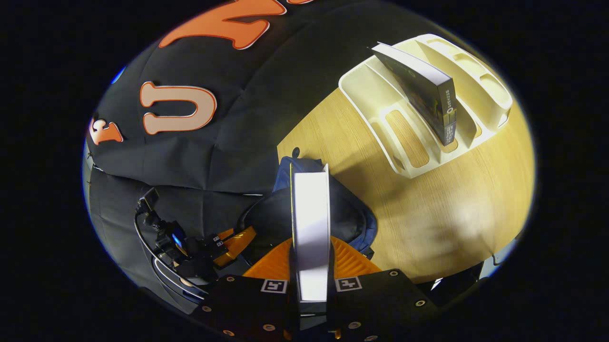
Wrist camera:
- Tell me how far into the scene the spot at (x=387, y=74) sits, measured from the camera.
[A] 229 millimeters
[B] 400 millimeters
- [A] 229 millimeters
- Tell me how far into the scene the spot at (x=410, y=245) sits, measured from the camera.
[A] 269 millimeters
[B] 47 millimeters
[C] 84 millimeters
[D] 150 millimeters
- [A] 269 millimeters
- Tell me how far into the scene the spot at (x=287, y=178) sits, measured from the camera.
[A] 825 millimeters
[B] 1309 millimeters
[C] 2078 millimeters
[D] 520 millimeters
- [D] 520 millimeters
